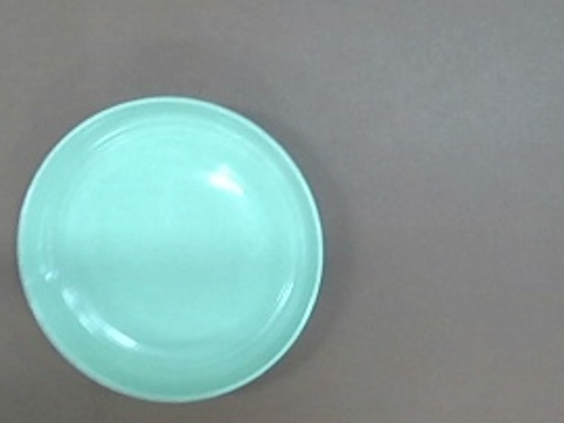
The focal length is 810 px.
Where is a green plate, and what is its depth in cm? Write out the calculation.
Pixel: (169, 224)
Edge pixels: (17, 250), (321, 250)
Apparent size = 321 − 17 = 304 px
Actual size ≈ 19.8 cm
Distance = focal length × actual size / apparent size = 810 × 19.8 / 304 = 52.8 cm
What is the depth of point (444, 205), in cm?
54.5
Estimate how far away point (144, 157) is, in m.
0.535
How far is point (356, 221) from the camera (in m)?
0.547
